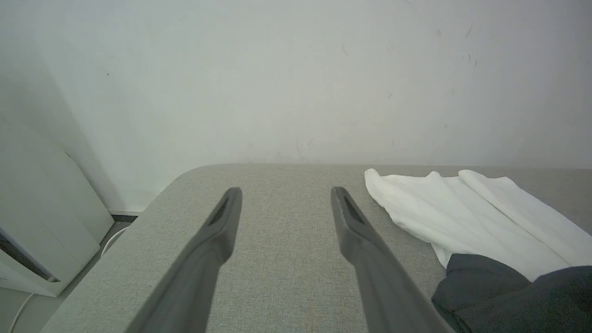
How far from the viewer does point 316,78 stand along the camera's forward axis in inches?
21.63

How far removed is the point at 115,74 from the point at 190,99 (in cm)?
21.4

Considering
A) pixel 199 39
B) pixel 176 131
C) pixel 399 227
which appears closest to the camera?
pixel 399 227

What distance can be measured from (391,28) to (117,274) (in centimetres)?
65.1

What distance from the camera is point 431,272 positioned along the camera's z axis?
259 millimetres

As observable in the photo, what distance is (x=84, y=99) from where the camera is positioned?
657mm

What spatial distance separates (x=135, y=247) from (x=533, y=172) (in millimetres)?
742

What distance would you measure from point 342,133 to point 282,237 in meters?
0.383

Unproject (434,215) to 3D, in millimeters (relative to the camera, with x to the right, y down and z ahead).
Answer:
(208, 81, 332)

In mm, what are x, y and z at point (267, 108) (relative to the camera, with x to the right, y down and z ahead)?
(-73, -141, 609)

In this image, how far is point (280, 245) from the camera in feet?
1.031

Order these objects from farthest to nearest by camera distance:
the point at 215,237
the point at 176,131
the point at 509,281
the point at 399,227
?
the point at 176,131, the point at 399,227, the point at 509,281, the point at 215,237

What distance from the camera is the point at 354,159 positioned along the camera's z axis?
26.05 inches

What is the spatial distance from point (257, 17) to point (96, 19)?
407 millimetres

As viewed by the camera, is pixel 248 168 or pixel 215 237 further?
pixel 248 168

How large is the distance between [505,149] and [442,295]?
58.4 cm

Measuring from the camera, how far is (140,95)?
0.630 metres

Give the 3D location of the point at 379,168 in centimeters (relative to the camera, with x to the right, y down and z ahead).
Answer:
(18.4, 1.6, 48.9)

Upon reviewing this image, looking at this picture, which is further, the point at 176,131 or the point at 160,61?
the point at 176,131

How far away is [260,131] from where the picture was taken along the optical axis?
25.65 inches

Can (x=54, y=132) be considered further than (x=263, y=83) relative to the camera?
Yes

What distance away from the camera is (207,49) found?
0.541m

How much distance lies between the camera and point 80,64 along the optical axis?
0.599 metres
